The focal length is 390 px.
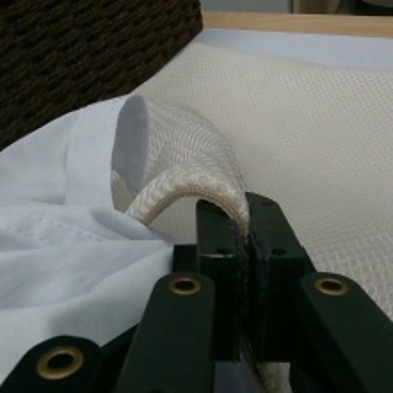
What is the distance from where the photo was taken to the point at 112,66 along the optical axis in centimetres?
32.9

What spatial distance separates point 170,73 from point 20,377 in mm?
346

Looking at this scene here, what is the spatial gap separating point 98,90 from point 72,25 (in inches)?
2.10

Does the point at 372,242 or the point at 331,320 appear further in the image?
the point at 372,242

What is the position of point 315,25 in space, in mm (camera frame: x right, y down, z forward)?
(124, -178, 400)

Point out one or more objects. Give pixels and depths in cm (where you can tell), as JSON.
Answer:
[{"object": "shirt", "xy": [4, 246], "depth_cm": 11.7}, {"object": "mesh bag", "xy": [180, 176]}]

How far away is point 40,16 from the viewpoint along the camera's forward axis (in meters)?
0.263

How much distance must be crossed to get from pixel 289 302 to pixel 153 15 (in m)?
0.336

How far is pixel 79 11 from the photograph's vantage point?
286 mm

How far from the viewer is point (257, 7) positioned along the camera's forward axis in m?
1.352

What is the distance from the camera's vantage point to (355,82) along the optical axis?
29.1cm

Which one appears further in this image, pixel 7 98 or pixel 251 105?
pixel 251 105

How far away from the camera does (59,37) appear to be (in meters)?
0.280

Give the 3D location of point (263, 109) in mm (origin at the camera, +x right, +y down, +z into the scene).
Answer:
(52, -68, 300)

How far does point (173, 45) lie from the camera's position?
1.273 ft

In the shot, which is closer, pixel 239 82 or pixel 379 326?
pixel 379 326

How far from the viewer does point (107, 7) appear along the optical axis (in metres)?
0.307

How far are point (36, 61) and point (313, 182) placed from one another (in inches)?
8.10
